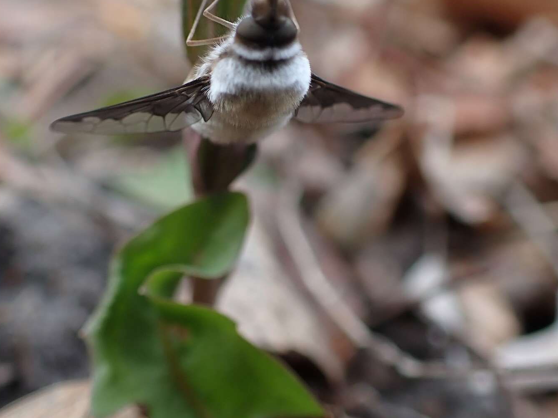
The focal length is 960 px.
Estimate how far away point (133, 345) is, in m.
0.07
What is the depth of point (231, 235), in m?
0.07
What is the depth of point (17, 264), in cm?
9.1
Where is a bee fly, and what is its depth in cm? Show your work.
Pixel: (242, 80)
Endpoints: (50, 126), (397, 106)
Apparent size = √((397 − 50)² + (126 − 106)²) = 348 px
Actual size ≈ 2.3 cm
Distance from the camera = focal length × actual size ÷ apparent size = 960 × 2.3 ÷ 348 = 6.3 cm
